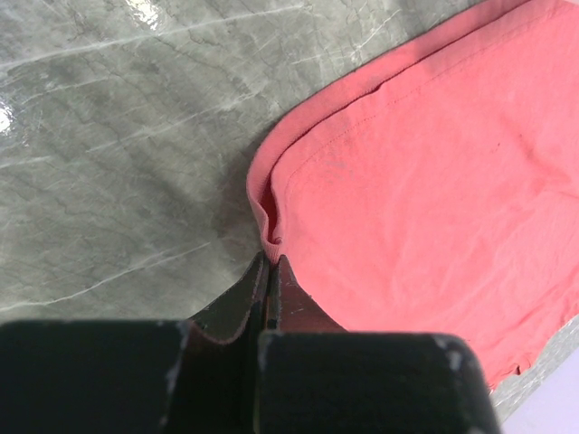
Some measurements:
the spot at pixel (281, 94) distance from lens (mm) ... 181
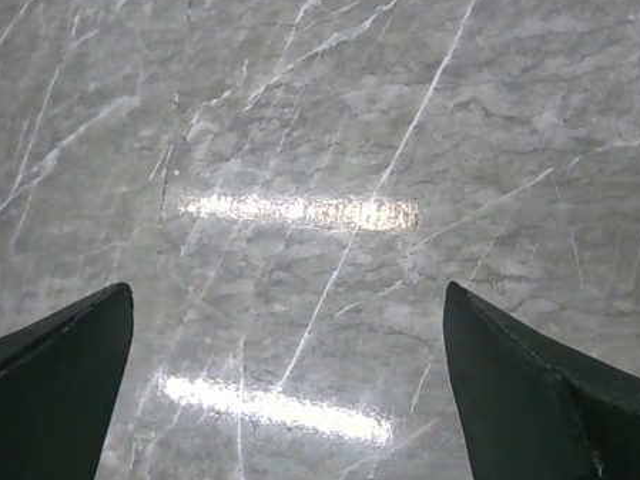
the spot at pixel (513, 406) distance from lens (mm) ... 100
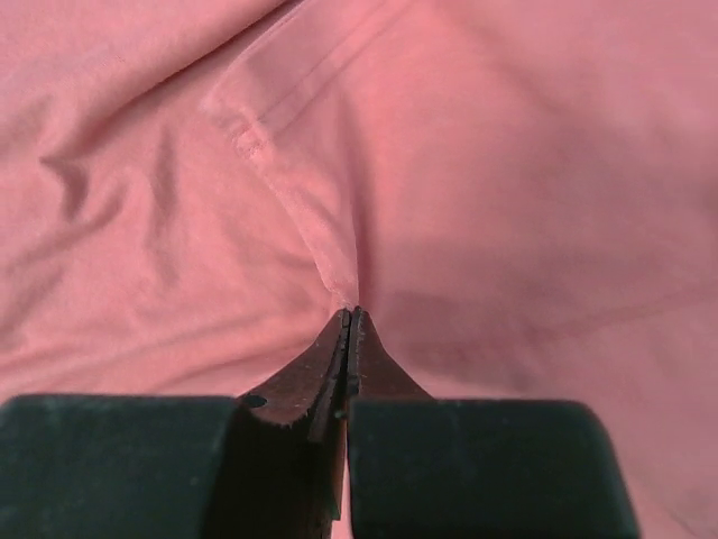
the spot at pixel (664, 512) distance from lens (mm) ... 184
